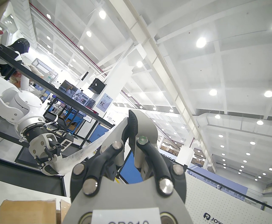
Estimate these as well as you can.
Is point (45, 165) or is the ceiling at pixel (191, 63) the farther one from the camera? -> the ceiling at pixel (191, 63)
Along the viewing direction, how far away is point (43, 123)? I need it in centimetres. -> around 30.9cm
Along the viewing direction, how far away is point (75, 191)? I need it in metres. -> around 0.061m
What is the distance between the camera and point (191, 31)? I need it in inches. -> around 88.9in
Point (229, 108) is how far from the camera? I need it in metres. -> around 3.321m
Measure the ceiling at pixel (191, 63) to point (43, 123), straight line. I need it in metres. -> around 3.648m
